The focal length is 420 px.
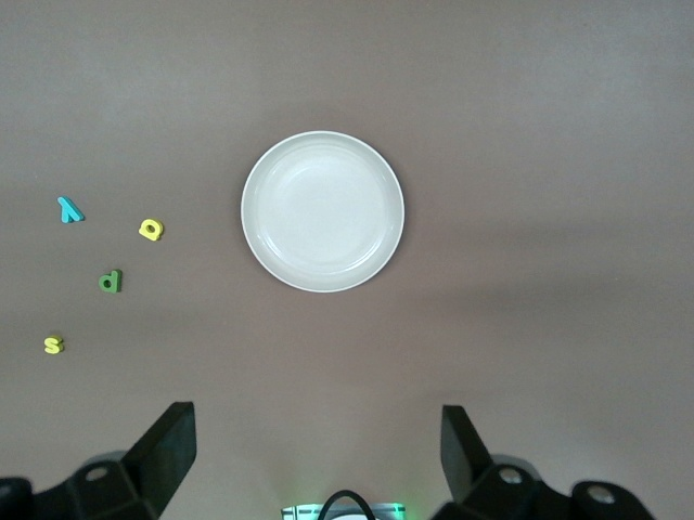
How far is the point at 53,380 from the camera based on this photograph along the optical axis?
0.604 metres

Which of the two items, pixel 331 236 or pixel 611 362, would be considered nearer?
pixel 331 236

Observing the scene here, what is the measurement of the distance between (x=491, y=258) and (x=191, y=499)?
59.5 cm

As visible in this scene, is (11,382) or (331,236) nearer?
(331,236)

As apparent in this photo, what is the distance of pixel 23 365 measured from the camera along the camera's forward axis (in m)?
0.598

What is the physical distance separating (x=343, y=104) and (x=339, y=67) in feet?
0.134

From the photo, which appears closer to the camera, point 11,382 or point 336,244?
point 336,244

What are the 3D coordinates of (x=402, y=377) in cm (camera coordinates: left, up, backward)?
(-7.6, -16.6, -59.9)

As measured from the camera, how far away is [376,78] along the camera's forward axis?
0.490 m

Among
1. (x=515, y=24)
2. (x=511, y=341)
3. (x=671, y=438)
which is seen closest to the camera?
(x=515, y=24)

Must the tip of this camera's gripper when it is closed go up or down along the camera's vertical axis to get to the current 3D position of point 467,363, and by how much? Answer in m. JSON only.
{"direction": "down", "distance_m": 0.084}

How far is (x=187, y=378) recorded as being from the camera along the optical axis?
60.3 cm

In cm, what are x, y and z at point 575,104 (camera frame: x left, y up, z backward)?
(-26.9, 18.8, -49.6)

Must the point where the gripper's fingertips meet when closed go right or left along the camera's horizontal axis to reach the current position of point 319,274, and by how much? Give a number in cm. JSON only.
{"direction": "left", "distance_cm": 2.9}

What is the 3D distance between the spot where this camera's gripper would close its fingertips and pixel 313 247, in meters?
0.389

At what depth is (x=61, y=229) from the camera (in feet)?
1.778

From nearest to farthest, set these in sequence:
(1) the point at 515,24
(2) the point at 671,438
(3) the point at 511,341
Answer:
(1) the point at 515,24 → (3) the point at 511,341 → (2) the point at 671,438

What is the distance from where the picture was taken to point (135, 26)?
1.563ft

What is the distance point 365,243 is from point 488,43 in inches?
10.76

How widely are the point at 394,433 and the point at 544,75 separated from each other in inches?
20.56

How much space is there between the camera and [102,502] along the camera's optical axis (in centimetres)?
9.6

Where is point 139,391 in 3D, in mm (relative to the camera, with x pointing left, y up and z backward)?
(308, -190, -609)

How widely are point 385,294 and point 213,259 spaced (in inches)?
9.18

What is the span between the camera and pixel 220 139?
0.511 metres

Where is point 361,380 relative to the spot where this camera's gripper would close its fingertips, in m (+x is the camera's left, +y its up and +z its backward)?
(-0.028, -0.111, -0.437)

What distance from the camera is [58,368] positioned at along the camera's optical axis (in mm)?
599

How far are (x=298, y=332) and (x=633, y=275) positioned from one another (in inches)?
17.99
